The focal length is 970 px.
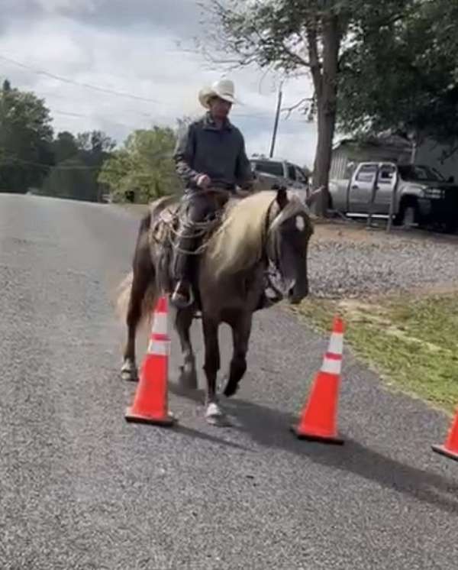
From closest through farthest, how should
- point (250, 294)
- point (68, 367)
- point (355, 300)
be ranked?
point (250, 294), point (68, 367), point (355, 300)

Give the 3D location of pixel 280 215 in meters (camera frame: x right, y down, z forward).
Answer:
(0.33, -0.45, 6.29)

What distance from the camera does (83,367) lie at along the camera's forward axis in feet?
26.5

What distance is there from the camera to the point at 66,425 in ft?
20.6

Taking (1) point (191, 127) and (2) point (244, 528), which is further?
(1) point (191, 127)

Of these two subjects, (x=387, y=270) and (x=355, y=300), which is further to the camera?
(x=387, y=270)

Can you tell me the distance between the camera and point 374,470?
6168mm

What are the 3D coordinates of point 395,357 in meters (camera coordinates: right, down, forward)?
(1.83, 0.79, 10.70)

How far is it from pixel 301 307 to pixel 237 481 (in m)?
8.39

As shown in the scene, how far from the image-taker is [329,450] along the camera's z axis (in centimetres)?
650

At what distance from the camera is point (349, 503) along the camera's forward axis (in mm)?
5430

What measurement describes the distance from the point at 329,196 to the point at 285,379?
23704 millimetres

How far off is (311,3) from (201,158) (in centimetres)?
2294

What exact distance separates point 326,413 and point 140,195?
1888 inches

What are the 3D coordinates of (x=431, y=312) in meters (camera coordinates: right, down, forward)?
(3.02, 0.42, 14.50)

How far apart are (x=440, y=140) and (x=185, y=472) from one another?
1185 inches

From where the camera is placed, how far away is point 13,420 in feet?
20.5

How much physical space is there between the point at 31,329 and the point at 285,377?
2.59 m

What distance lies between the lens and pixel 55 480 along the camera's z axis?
5164 mm

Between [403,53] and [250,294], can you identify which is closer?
[250,294]

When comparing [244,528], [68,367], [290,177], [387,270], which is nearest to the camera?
[244,528]

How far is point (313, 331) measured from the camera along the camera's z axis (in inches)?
464

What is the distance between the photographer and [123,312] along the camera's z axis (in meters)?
8.41
